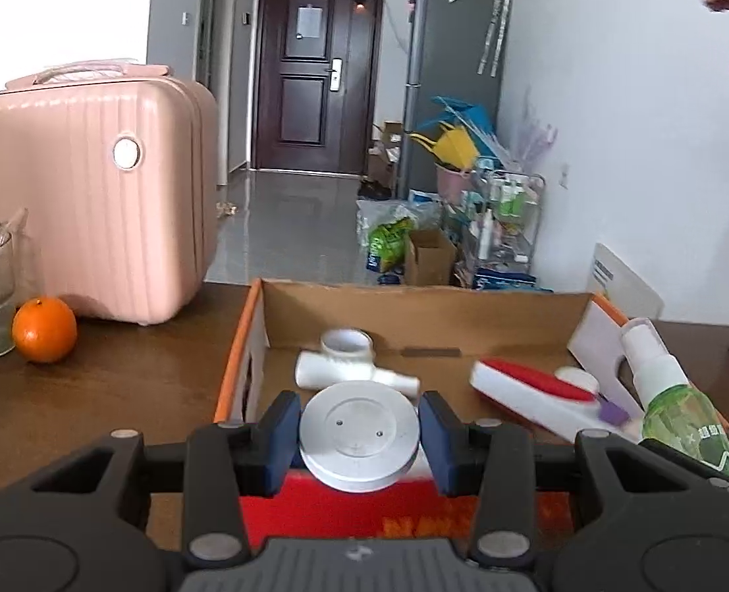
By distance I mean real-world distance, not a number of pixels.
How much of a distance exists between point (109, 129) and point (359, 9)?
442.6 cm

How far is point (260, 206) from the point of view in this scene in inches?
140.25

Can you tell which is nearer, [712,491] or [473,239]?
[712,491]

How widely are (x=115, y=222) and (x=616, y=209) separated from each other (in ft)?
4.459

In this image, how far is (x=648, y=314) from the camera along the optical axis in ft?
3.576

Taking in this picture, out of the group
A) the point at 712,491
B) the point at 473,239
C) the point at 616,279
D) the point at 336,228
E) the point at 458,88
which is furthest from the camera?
the point at 336,228

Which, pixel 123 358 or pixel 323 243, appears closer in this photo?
pixel 123 358

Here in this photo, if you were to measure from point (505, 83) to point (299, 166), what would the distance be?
8.338 ft

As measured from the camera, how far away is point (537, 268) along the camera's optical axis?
1.977 m

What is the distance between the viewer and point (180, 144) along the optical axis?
0.387 metres

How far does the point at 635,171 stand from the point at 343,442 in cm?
138.7

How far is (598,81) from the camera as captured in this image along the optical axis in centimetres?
143.1

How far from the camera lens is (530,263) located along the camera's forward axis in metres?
2.045

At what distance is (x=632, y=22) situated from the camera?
3.780 feet

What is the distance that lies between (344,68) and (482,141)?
242.1 centimetres

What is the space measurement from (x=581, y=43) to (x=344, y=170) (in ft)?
10.830

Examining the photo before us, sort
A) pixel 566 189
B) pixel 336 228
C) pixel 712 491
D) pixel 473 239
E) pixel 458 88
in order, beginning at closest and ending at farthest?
pixel 712 491 → pixel 566 189 → pixel 473 239 → pixel 458 88 → pixel 336 228

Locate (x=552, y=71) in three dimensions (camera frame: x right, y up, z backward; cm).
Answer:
(81.1, 96.1, -185.5)

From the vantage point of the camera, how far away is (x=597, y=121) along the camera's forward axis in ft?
4.772

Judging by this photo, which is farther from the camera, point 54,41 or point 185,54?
point 185,54

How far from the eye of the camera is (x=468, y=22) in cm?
254.9

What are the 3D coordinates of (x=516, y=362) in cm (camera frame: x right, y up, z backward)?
(14.8, -6.5, -46.3)

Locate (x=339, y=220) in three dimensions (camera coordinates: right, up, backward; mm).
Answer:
(-175, 528, -3414)
